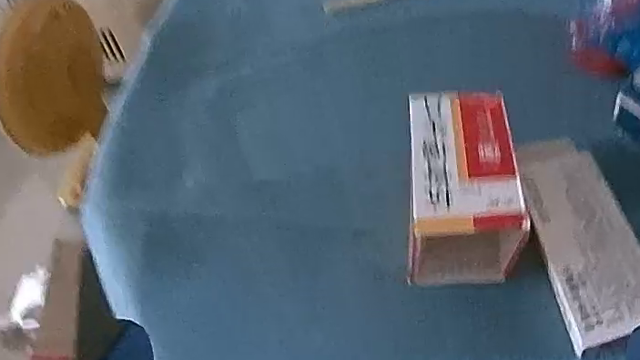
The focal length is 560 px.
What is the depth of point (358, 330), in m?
0.246
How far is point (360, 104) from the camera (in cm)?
34.4
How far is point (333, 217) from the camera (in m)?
0.290
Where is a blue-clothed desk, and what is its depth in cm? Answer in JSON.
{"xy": [295, 104], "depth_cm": 35.2}
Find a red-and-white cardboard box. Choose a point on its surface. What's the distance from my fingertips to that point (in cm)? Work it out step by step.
Where the fingertips would meet: pixel (385, 309), depth ≈ 13.1 cm
Red-and-white cardboard box: pixel (465, 190), depth ≈ 23.6 cm
Forward = object depth − fingertip depth = 23.6 − 13.1 = 10.5 cm
Right of the fingertips ≈ 3.4 cm
Down from the fingertips ≈ -2.3 cm
Total distance = √(forward² + right² + down²) = √(10.5² + 3.4² + (-2.3)²) = 11.3 cm
